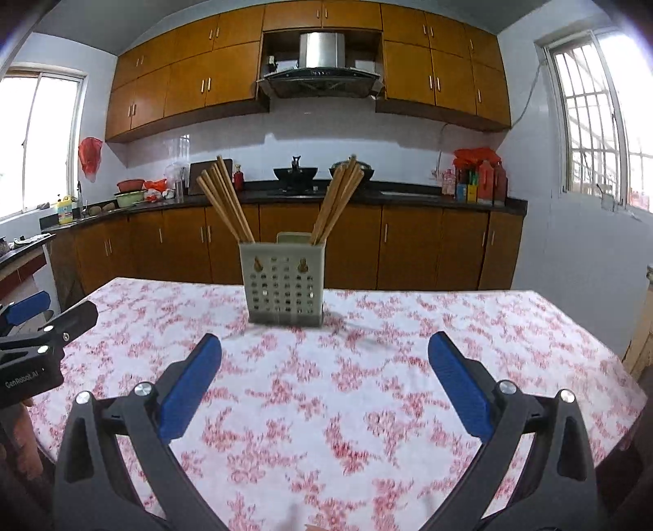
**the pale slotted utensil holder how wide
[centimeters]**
~12.6 centimetres.

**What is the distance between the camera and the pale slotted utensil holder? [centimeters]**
~37.2 centimetres.

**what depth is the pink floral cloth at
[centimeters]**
~22.1 centimetres.

